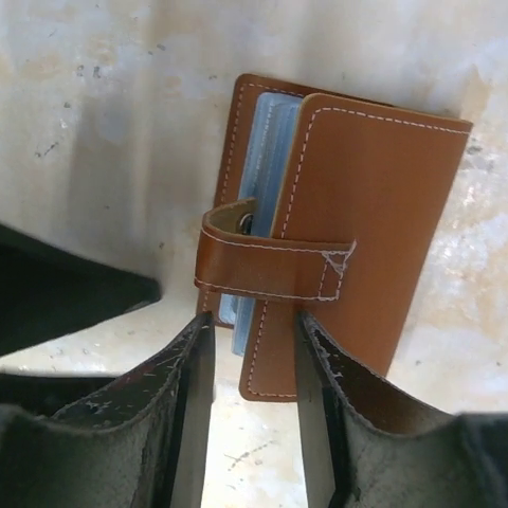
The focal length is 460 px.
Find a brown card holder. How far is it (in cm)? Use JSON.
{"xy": [377, 152], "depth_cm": 14.2}
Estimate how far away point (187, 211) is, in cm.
19.1
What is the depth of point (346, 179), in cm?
14.2
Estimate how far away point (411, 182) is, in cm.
14.9
